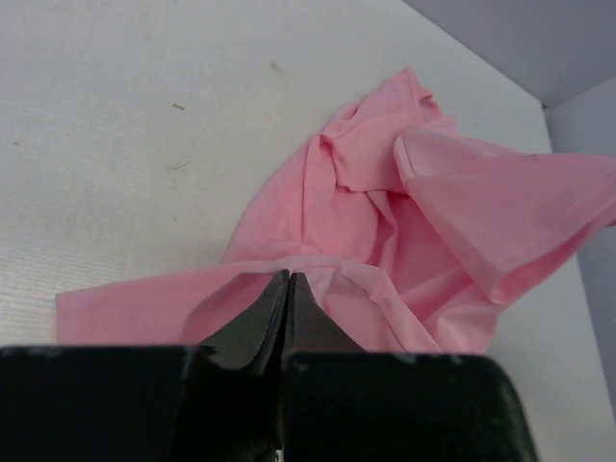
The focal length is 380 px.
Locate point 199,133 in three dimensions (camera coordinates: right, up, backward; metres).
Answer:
(-0.093, 0.089, -0.330)

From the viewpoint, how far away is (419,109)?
0.499 m

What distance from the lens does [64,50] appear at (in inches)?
11.25

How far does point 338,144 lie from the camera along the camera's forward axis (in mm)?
388

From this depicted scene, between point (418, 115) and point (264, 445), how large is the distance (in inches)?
18.65

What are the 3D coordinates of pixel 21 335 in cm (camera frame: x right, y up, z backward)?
(-17.0, -6.0, -22.4)

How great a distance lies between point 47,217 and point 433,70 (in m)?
0.557

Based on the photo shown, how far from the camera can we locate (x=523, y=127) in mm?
713

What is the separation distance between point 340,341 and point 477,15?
28.01 inches

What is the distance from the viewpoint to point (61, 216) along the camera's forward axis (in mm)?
253

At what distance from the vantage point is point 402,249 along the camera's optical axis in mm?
385

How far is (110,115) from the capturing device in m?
0.291

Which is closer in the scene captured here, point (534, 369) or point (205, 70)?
point (205, 70)

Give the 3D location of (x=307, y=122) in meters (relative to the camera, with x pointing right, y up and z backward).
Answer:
(0.002, 0.120, -0.404)

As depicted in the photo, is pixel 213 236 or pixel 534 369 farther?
pixel 534 369

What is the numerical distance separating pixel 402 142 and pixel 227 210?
0.643ft

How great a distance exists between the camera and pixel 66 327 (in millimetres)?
234

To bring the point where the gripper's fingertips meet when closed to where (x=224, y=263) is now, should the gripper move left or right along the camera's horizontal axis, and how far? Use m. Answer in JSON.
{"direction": "left", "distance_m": 0.060}

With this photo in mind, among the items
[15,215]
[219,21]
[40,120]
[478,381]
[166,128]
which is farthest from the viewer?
[219,21]

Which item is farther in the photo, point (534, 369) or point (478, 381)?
point (534, 369)

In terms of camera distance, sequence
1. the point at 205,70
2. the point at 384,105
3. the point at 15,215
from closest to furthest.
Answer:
the point at 15,215 → the point at 205,70 → the point at 384,105

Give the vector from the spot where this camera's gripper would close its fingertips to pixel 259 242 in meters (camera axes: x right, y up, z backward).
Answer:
(-0.034, 0.011, -0.171)

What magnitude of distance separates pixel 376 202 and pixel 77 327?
11.36 inches

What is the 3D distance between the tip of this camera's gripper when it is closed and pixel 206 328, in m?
0.144

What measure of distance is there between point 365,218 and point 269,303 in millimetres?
297

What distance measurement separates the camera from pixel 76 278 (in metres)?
0.248

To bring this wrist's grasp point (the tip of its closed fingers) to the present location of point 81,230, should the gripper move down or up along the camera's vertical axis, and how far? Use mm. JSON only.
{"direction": "up", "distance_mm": 20}
